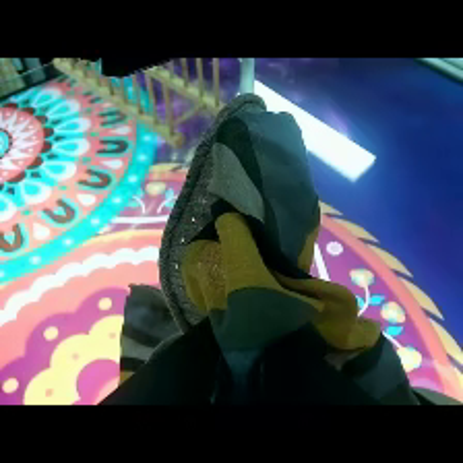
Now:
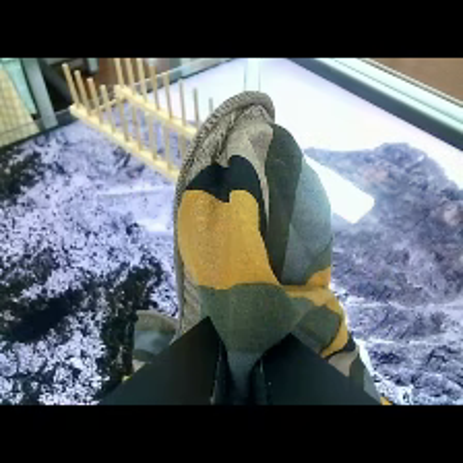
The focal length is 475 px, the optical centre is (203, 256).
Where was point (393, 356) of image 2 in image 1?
moved
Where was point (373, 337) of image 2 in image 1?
moved
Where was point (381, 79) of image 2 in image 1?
out of view
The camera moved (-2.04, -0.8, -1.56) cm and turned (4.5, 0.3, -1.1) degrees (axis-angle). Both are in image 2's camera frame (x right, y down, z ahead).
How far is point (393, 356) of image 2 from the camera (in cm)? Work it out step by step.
Match in image 1: it moved, so can't triangulate
Depth by eye ≈ 13.2 cm
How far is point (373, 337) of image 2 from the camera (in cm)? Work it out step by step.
Match in image 1: it moved, so can't triangulate
Depth by eye ≈ 14.5 cm
